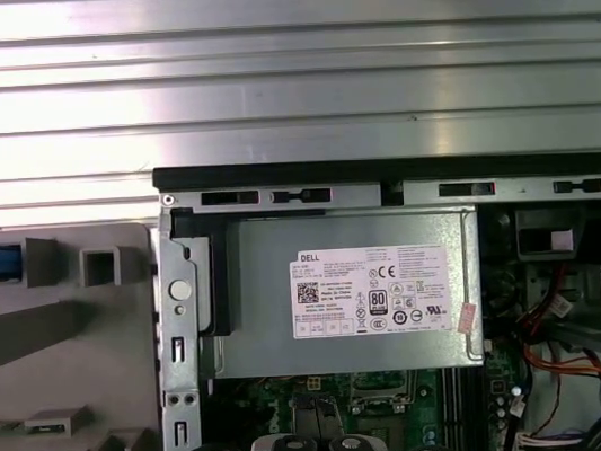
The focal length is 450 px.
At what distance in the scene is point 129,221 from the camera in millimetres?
370

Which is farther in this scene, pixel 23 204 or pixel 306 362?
pixel 23 204

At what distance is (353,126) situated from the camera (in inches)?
15.07

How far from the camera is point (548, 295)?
0.319 metres

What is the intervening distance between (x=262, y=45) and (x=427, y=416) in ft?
1.103

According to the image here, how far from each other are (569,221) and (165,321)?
0.666 feet

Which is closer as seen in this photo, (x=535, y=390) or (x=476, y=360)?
(x=476, y=360)

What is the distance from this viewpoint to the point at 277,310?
0.215 meters

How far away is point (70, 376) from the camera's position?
1.161 feet

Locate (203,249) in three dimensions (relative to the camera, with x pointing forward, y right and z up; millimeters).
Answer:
(203, -44, -11)

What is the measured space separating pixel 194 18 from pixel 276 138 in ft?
0.410

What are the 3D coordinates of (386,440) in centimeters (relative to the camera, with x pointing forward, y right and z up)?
(35.2, 6.8, -17.2)

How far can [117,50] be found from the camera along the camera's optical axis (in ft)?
1.238

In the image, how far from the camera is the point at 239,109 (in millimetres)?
380

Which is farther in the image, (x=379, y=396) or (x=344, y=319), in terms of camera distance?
(x=379, y=396)

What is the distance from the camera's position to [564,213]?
22.5 cm

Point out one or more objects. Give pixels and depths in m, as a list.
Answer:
- power supply [346, 294]: 0.217 m

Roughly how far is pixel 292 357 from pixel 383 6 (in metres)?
0.317
